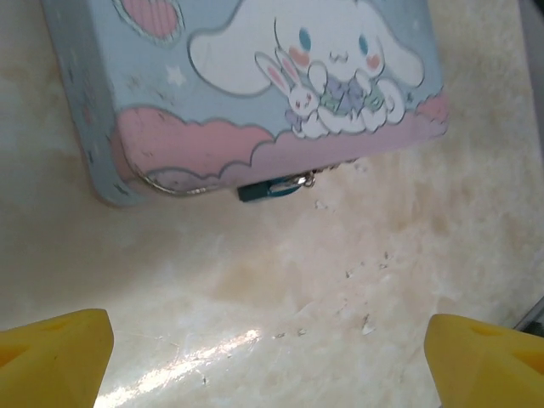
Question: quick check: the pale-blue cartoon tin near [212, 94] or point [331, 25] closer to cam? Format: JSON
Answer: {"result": "pale-blue cartoon tin near [212, 94]"}

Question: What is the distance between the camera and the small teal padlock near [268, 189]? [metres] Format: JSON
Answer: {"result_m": 0.169}

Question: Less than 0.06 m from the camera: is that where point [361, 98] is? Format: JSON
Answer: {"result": false}

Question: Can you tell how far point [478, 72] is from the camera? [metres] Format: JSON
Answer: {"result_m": 0.394}

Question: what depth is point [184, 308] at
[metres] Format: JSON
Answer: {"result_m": 0.163}

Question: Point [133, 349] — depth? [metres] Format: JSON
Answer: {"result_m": 0.148}

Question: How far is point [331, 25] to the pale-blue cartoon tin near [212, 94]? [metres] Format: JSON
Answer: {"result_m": 0.065}

